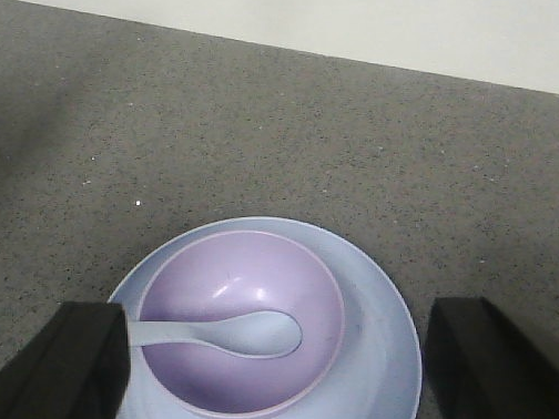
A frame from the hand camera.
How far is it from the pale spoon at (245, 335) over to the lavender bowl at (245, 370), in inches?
About 0.9 inches
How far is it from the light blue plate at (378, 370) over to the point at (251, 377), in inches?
About 3.4 inches
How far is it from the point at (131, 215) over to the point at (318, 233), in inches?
About 6.7 inches
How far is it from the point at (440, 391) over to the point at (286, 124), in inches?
About 18.6 inches
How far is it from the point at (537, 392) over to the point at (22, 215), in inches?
About 18.8 inches
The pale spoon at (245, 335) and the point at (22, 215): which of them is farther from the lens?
The point at (22, 215)
